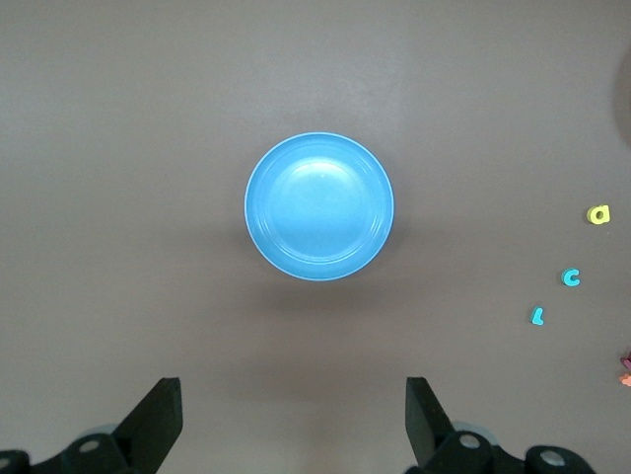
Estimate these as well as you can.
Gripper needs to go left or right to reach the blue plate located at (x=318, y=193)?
right
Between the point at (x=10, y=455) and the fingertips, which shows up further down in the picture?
the point at (x=10, y=455)
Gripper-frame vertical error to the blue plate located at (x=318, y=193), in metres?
up by 0.096 metres
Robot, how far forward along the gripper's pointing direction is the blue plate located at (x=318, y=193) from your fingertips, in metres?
0.365 metres
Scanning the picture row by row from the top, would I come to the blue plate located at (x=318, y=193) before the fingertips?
yes
